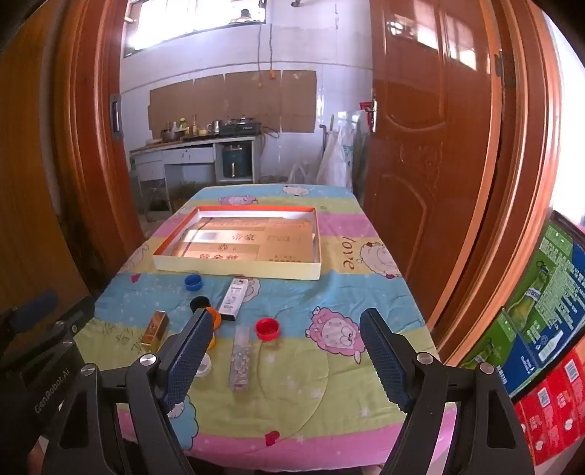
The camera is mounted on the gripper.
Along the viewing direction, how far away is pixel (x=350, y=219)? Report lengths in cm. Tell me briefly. Looks like 57.8 cm.
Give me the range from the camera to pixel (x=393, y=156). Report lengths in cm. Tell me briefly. Estimated at 88.8 cm.
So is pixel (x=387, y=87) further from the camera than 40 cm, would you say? yes
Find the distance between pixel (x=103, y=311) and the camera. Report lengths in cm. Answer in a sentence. Pixel (x=103, y=311) sits about 27.1 cm away.
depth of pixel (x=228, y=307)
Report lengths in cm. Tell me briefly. Depth: 30.0 cm.
